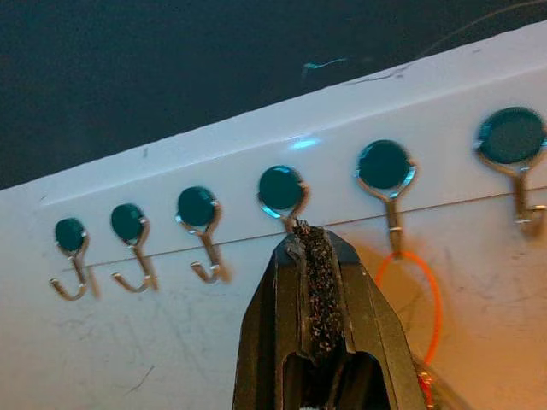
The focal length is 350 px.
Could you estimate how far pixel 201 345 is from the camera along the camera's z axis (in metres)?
0.17

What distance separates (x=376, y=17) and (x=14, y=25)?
7.56 inches

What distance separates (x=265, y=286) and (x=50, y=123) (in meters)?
0.17

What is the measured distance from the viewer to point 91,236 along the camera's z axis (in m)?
0.19

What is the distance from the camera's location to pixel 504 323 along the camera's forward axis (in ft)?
0.41

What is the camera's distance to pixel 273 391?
6.2 centimetres

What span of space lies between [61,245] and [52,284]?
33 millimetres

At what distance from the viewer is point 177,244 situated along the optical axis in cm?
16.7

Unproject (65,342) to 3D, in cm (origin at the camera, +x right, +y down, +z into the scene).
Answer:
(-12.8, 8.7, 21.4)

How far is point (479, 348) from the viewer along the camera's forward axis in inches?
5.07

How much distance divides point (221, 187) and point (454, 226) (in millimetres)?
94

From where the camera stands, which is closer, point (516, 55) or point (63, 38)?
point (516, 55)

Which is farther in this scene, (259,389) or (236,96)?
(236,96)

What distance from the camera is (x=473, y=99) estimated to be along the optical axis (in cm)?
11.5

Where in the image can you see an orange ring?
(409, 290)

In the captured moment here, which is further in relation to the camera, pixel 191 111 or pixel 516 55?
pixel 191 111

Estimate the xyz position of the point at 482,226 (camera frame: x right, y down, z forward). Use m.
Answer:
(0.075, 0.009, 0.121)

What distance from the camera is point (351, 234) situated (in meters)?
0.14
